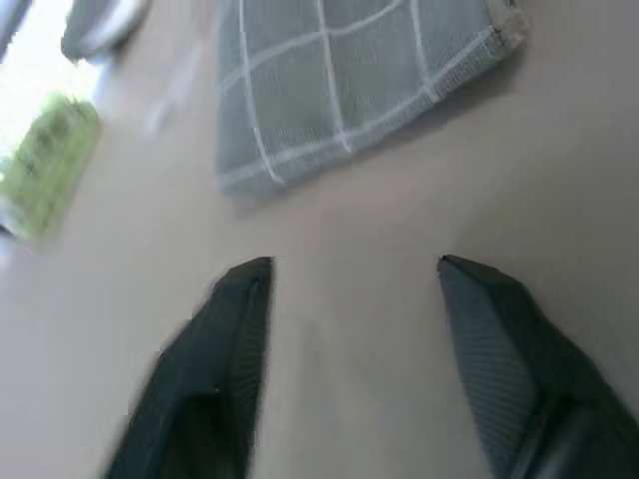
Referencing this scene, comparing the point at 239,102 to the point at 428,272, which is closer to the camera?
the point at 428,272

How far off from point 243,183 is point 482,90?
95 millimetres

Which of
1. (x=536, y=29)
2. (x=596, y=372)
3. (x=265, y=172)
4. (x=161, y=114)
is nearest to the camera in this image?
(x=596, y=372)

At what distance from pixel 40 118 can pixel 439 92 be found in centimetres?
42.3

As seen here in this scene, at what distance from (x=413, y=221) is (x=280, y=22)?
0.329 ft

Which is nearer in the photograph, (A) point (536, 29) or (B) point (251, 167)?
(A) point (536, 29)

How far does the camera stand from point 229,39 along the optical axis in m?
0.17

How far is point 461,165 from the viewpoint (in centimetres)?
10.3

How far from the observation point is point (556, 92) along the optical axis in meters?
0.09

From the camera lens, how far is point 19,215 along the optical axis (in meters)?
0.39

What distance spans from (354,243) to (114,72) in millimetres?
402

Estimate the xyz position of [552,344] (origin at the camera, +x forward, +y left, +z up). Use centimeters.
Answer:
(6.7, -4.1, -1.8)

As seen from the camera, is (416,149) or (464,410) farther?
(416,149)

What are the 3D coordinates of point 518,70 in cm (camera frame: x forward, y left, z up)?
(9.8, -5.1, 4.4)

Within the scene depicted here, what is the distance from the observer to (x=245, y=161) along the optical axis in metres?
0.16

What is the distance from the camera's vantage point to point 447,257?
94 millimetres

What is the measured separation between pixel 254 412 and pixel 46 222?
0.41 metres

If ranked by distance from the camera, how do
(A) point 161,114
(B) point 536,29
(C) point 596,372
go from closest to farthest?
(C) point 596,372, (B) point 536,29, (A) point 161,114

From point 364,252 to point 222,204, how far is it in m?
0.08

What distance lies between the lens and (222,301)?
7.4 centimetres

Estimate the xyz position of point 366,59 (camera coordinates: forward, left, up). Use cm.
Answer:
(12.9, -1.6, 6.1)

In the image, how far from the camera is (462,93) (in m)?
0.11

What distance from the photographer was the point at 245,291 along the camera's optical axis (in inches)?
3.04
